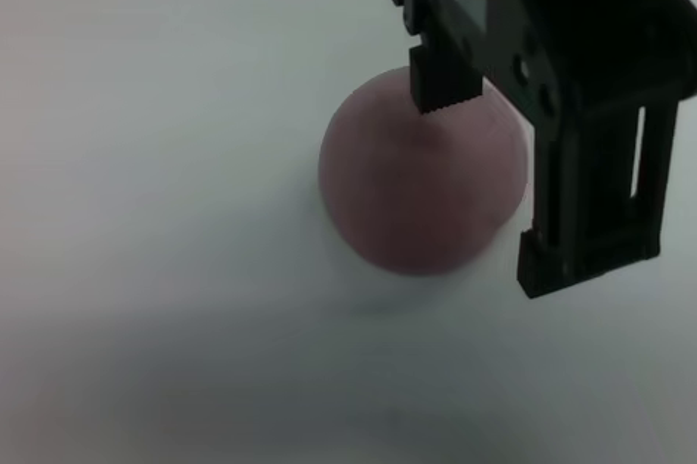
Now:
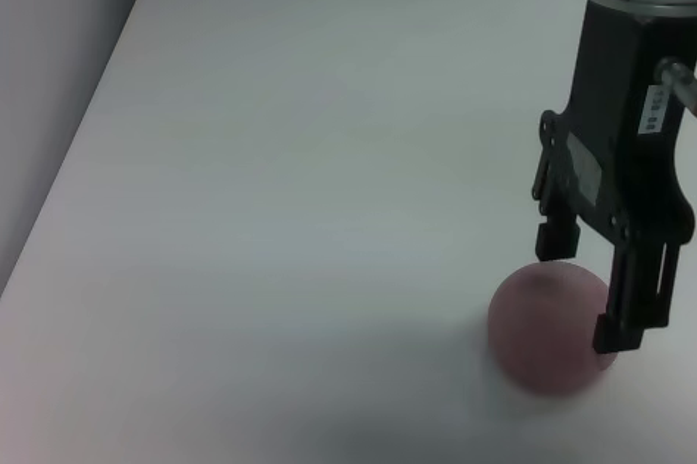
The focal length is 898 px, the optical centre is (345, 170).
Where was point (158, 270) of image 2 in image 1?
out of view
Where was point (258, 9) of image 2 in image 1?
out of view
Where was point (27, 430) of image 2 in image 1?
out of view
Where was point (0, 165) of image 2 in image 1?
out of view
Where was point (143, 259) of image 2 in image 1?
out of view
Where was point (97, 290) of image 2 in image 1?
out of view
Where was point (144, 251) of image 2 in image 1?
out of view
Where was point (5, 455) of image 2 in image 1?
out of view
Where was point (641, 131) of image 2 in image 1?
out of view
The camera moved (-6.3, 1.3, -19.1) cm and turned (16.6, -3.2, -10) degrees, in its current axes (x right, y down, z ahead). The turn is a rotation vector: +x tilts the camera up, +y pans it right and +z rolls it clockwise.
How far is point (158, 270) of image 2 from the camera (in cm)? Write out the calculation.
In image 1: out of view, so can't triangulate
Depth by eye: about 57.2 cm
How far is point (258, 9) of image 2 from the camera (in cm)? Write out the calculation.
In image 1: out of view, so can't triangulate
Depth by eye: about 70.2 cm
